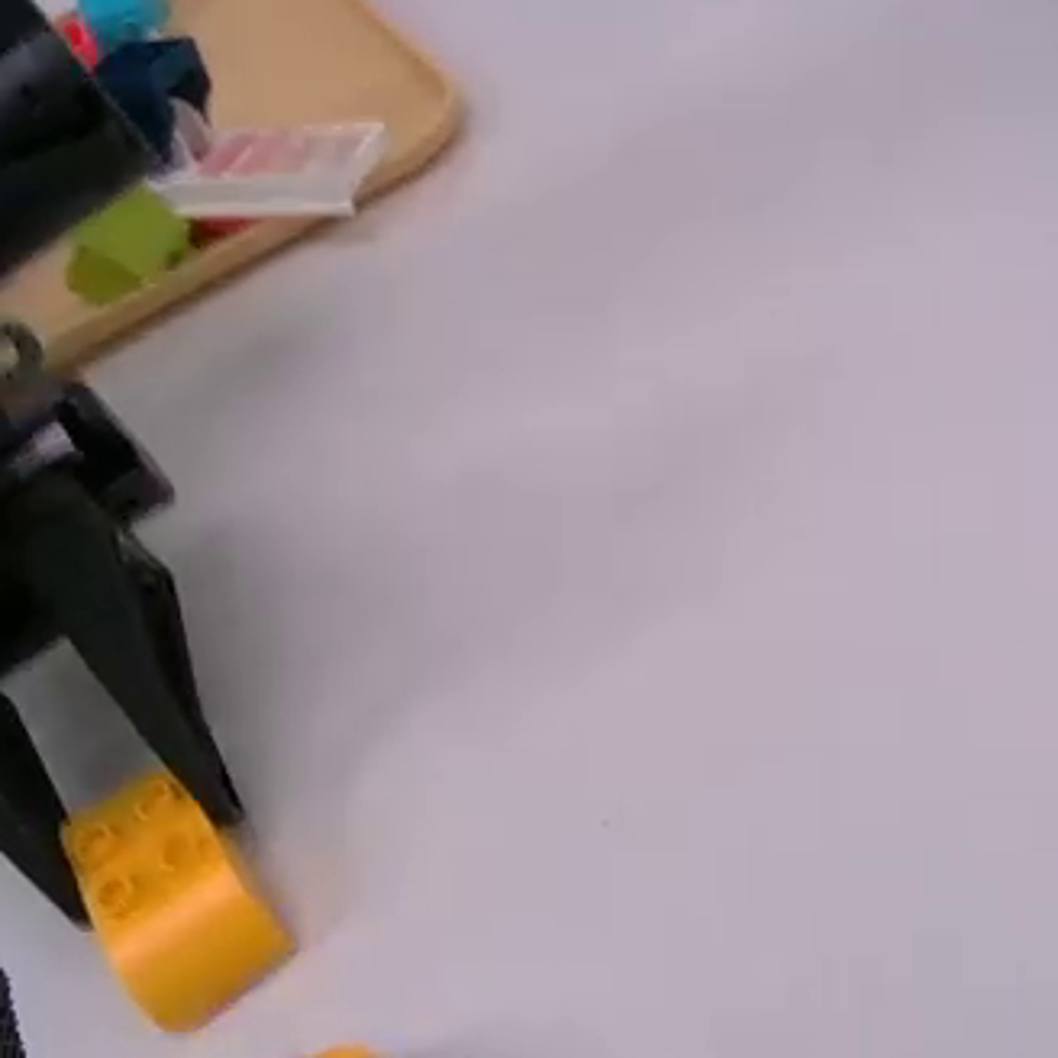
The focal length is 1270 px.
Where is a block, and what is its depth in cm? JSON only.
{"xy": [185, 930], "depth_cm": 27.3}
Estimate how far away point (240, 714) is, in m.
0.331
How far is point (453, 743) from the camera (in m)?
0.308
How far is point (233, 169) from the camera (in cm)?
45.0
